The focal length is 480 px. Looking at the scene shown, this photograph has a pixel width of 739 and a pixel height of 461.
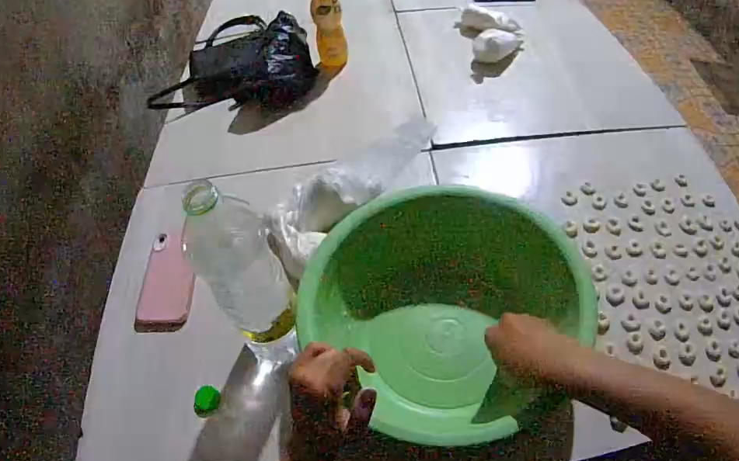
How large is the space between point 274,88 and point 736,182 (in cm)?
217.1

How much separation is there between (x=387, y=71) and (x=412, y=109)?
0.132 meters

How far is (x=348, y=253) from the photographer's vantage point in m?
0.525

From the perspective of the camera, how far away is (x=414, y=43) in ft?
3.045

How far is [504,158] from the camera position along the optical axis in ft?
2.347

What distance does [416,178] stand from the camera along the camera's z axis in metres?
0.684

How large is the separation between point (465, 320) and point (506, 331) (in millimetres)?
149

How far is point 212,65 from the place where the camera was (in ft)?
2.913

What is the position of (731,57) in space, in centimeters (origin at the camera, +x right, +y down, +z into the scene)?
(225.0, -104.8, 217.7)

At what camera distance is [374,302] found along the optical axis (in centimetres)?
52.9

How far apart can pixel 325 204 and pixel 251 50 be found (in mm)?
425

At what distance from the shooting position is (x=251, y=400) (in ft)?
1.691

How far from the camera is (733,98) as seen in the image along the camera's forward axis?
2.080m

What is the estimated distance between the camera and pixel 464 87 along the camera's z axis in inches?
32.17

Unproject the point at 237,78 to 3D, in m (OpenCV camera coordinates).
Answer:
(-0.243, -0.282, 0.832)

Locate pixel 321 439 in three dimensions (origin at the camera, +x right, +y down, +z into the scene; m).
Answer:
(-0.040, 0.180, 0.383)
